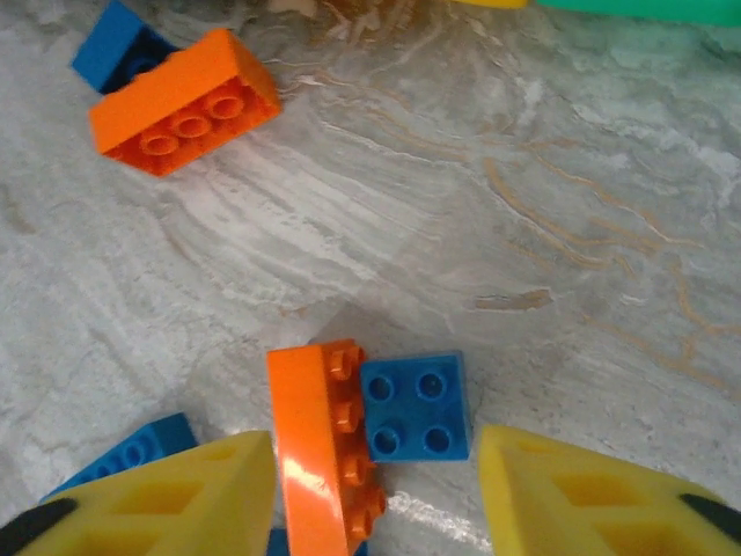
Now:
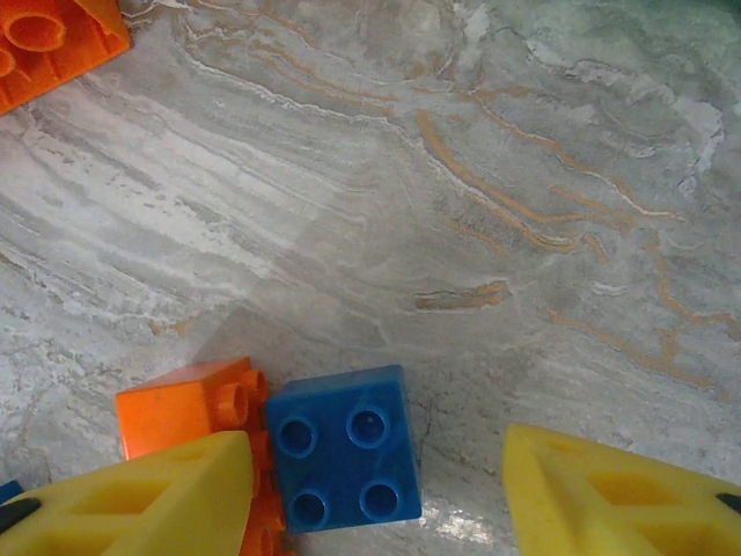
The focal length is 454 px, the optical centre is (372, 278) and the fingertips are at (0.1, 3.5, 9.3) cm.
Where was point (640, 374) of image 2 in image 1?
[660, 372]
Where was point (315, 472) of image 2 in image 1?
[391, 414]
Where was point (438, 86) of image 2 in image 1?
[501, 139]
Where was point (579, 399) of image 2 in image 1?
[606, 388]
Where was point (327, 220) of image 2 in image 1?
[411, 238]
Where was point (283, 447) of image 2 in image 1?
[370, 395]
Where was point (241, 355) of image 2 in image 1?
[344, 335]
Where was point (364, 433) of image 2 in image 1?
[428, 391]
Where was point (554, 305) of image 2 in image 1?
[587, 311]
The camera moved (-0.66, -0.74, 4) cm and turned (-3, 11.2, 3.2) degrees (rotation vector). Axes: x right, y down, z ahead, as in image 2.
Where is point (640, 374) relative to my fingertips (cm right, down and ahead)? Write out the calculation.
Match in image 1: (660, 372)
Lens distortion: small
With the camera's turn undone = (660, 372) rotated by (3, -11.2, -3.2) degrees = (550, 328)
Shift in x = 550 − 640 = -90 px
Pixels from centre = 550 − 372 = 178 px
Depth = (focal length × move right − pixels from centre × move ahead) / shift = (454 × (-0.66) − 178 × 4) / (-90) = (-299.64 − 712) / (-90) = -1011.64 / (-90) = 11.2 cm
Right of the camera = (x − centre x) × depth / focal length = (640 − 372) × 11.2 / 454 = 6.6 cm
Down from the camera = (y − centre y) × depth / focal length = (374 − 278) × 11.2 / 454 = 2.4 cm
Offset = (right, down, depth) − fingertips = (6.6, 2.4, 11.2) − (0.1, 3.5, 9.3) = (6.5, -1.1, 1.9) cm
If I closed now, would that point be between the fingertips? no
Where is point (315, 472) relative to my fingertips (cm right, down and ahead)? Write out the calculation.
Match in image 1: (391, 414)
Lens distortion: small
With the camera's turn undone = (391, 414) rotated by (3, -11.2, -3.2) degrees = (309, 391)
Shift in y = 391 − 472 = -81 px
Pixels from centre = 391 − 278 = 113 px
Depth = (focal length × move down − pixels from centre × move ahead) / shift = (454 × (-0.74) − 113 × 4) / (-81) = (-335.96 − 452) / (-81) = -787.96 / (-81) = 9.7 cm
Right of the camera = (x − centre x) × depth / focal length = (315 − 372) × 9.7 / 454 = -1.2 cm
Down from the camera = (y − centre y) × depth / focal length = (472 − 278) × 9.7 / 454 = 4.1 cm
Offset = (right, down, depth) − fingertips = (-1.2, 4.1, 9.7) − (0.1, 3.5, 9.3) = (-1.3, 0.6, 0.4) cm
If I closed now, would that point be between the fingertips? yes
